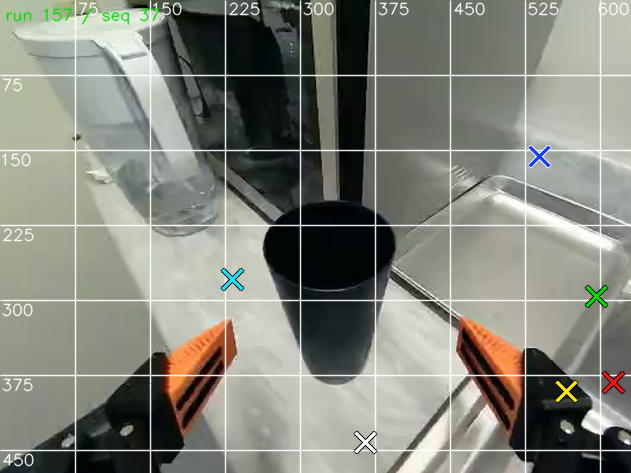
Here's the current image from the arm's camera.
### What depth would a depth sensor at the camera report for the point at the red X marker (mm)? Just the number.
343

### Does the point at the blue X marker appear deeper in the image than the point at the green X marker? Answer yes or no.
yes

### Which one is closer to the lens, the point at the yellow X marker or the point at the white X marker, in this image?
point at the yellow X marker

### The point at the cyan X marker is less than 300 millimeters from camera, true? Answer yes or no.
no

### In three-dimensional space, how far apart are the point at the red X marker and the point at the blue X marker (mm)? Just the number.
365

